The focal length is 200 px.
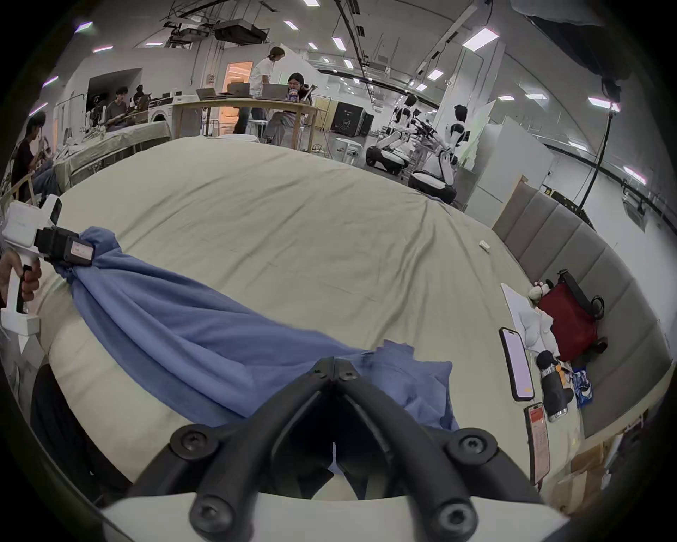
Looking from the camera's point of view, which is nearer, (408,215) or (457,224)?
(408,215)

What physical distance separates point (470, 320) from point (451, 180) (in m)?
2.843

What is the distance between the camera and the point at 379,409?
62 mm

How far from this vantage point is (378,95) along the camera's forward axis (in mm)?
5291

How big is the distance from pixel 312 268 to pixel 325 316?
0.087m

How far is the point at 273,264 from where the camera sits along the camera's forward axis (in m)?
0.287

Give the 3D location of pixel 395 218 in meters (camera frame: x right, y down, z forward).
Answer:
(0.159, -0.148, 0.538)

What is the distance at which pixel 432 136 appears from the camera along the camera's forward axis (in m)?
2.034

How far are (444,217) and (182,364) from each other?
86.3 cm

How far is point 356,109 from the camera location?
582.3cm

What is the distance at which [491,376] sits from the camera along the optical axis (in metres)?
0.235

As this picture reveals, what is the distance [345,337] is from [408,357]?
3.27 inches

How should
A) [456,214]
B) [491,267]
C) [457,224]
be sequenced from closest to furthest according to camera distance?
[491,267] < [457,224] < [456,214]

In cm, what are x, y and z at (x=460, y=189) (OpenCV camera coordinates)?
(205.7, -137.5, 280.9)

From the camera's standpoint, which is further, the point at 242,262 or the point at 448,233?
the point at 448,233

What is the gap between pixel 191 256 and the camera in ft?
0.821

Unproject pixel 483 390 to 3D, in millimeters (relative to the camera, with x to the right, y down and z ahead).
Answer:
(219, 180, 215)

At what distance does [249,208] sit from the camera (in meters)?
0.382

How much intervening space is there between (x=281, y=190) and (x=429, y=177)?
2.667m

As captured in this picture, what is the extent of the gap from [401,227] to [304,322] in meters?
0.383

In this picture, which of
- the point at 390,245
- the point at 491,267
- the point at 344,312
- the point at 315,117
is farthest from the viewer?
the point at 315,117

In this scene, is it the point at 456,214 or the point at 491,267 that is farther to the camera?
the point at 456,214

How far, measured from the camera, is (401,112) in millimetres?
2516
